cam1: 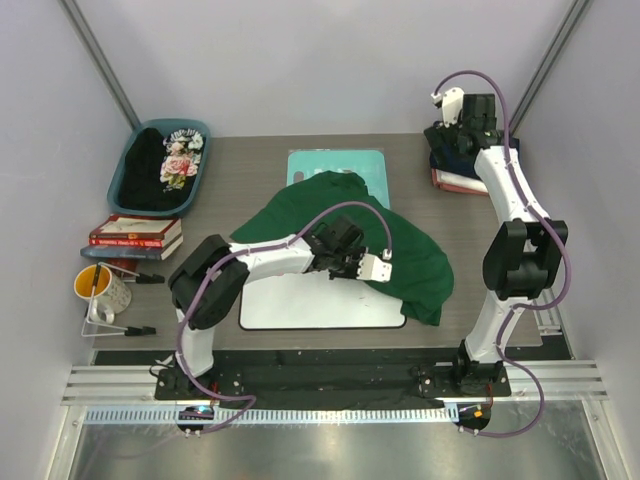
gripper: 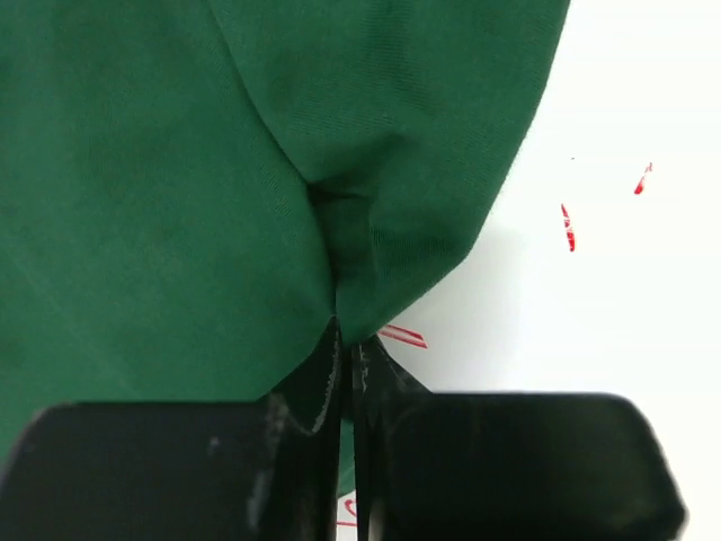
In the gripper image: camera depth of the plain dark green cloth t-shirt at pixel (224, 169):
14.6 cm
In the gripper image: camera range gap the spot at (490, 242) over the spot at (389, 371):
4.3 cm
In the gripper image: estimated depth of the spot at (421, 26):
11.6 cm
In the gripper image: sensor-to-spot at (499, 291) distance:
14.4 cm
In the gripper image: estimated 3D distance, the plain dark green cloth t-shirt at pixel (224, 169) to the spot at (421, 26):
7.5 cm
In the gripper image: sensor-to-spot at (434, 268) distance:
13.1 cm
